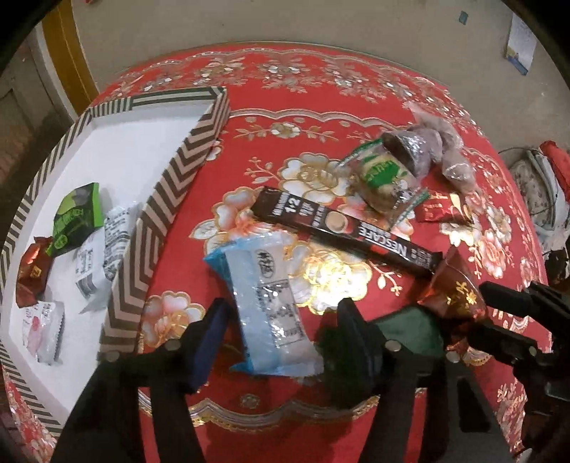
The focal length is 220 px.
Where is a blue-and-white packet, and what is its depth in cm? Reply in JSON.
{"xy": [267, 302], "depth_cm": 10.4}
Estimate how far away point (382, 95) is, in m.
0.25
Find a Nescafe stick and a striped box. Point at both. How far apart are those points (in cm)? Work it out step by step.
Nescafe stick: pixel (349, 231), depth ≈ 13.9 cm
Striped box: pixel (167, 188), depth ≈ 12.1 cm
Offset in the image plane ≈ 11.8 cm
Depth offset = 13.9 - 12.1 = 1.8 cm
Total distance = √(offset in the image plane² + depth offset²) = √(11.8² + 1.8²) = 11.9 cm
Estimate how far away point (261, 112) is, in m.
0.20
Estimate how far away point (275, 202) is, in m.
0.15
